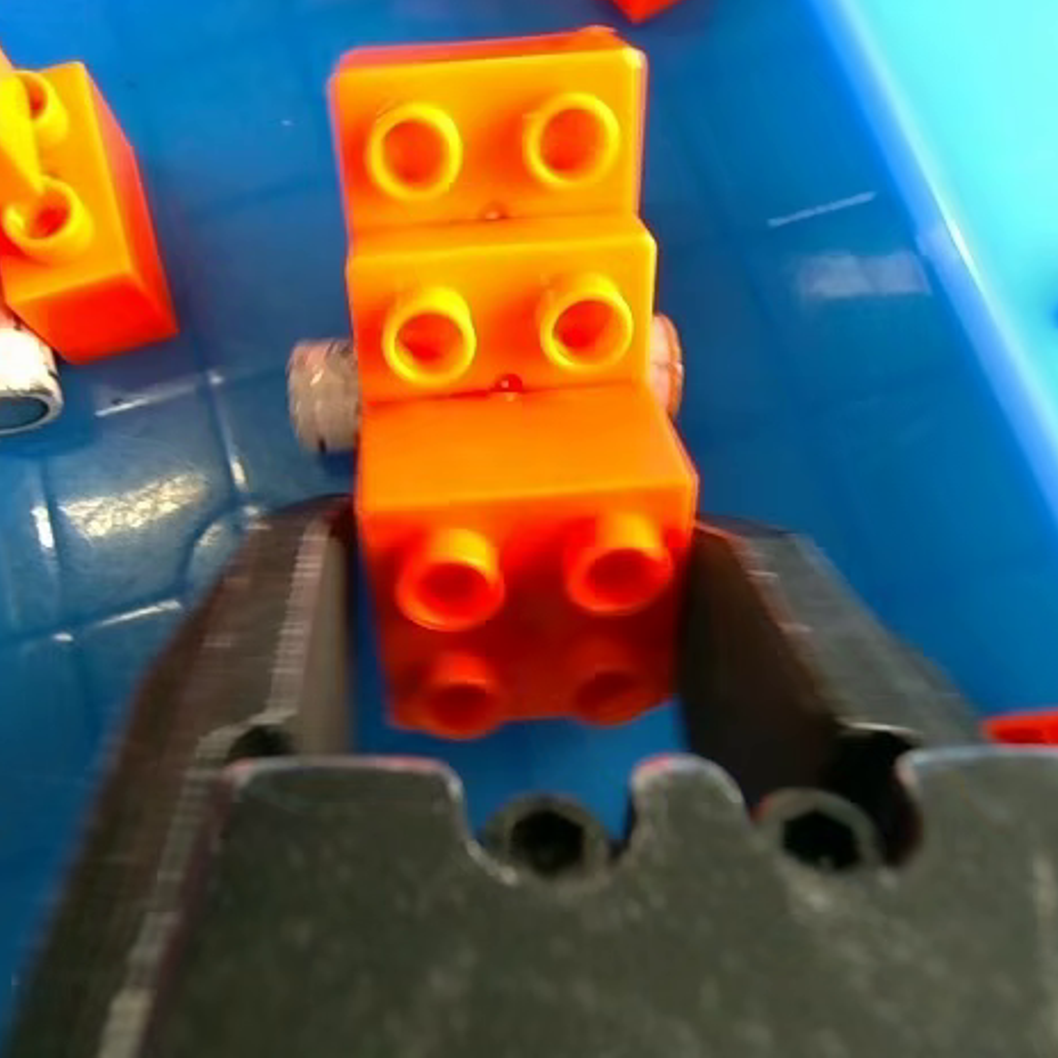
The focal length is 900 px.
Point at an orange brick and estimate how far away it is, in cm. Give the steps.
Location: (491, 128)
Edge pixels: (338, 141), (641, 118)
Span in pixels = sqrt((641 - 338)^2 + (141 - 118)^2) = 304 px
Real span ≈ 3.1 cm
Distance = focal length * real span / span in pixels = 900 * 3.1 / 304 = 9.2 cm
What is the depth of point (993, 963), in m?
0.047
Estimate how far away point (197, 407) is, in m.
0.130
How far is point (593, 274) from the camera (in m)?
0.092
